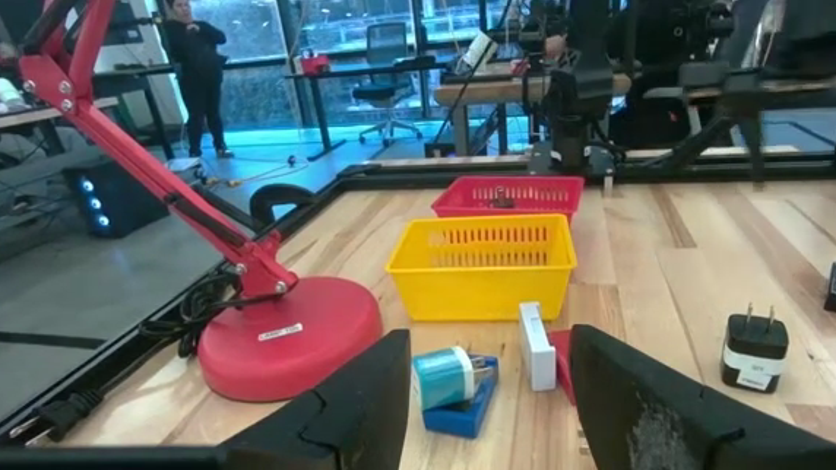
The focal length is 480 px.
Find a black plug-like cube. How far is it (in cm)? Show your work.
Pixel: (753, 352)
Opposite edges: (747, 388), (761, 315)
Span in the image = sqrt((761 - 747)**2 + (388 - 315)**2) = 74 px
Physical span ~ 4.8 cm
Distance = focal length * physical span / span in the image = 480 * 4.8 / 74 = 31.1 cm
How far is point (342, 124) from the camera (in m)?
4.928
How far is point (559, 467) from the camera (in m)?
0.267
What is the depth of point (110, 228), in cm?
334.0
